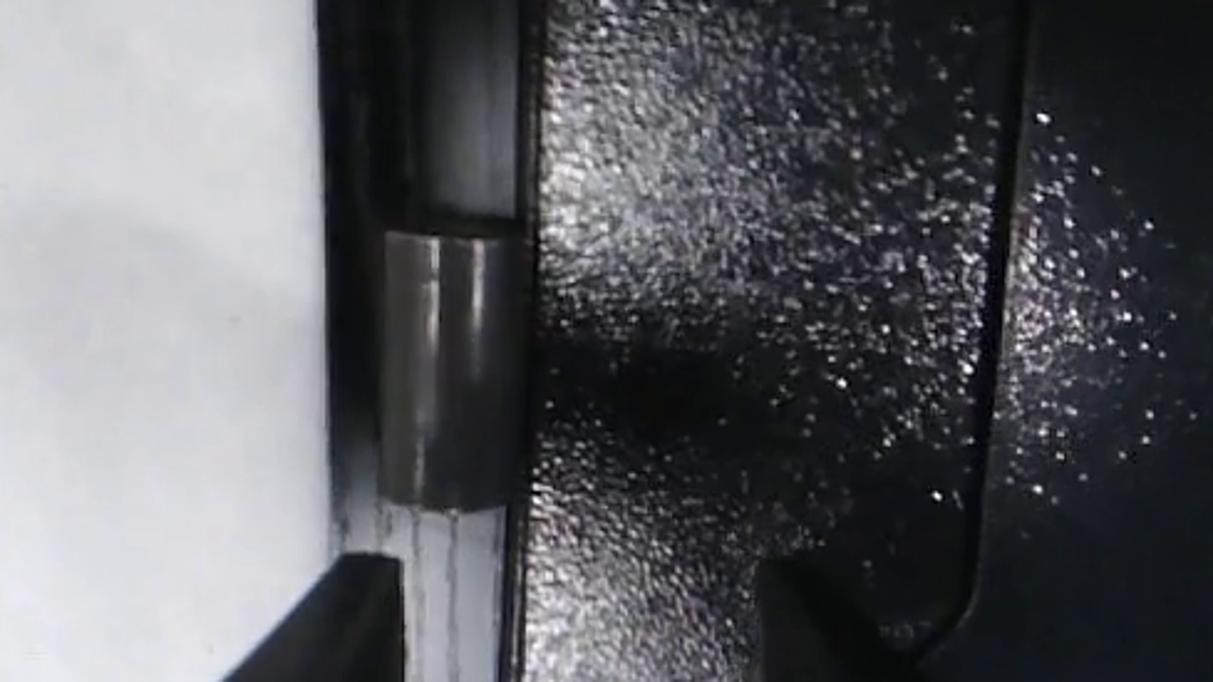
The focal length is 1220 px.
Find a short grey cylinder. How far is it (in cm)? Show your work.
Pixel: (447, 365)
Opposite edges: (451, 234), (451, 507)
Span in the image = 507 - 234 = 273 px
True span ≈ 3.3 cm
Distance from the camera = focal length × true span / span in the image = 1220 × 3.3 / 273 = 14.7 cm
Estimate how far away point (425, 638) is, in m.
0.156
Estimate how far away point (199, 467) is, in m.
0.149
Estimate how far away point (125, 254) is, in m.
0.143
